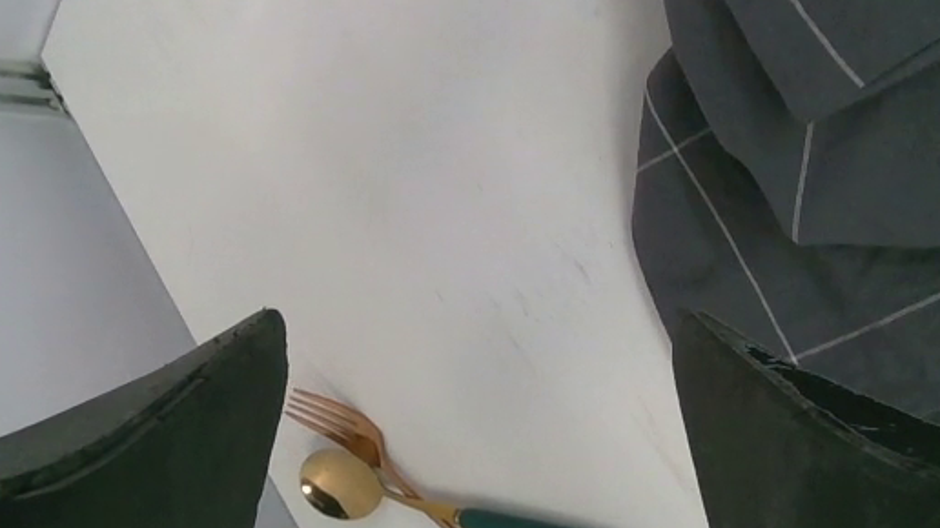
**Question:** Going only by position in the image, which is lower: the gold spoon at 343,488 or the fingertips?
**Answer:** the gold spoon at 343,488

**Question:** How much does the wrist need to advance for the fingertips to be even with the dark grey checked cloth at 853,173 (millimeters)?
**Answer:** 62 mm

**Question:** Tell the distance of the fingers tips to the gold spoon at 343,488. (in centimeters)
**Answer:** 24.9 cm

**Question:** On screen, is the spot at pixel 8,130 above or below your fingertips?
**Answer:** above

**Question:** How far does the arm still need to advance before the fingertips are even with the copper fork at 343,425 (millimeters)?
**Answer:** 87 mm

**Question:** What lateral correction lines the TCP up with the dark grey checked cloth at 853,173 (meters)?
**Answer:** right by 0.107 m

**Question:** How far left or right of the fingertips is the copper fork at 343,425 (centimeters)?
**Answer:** left by 7.6 cm

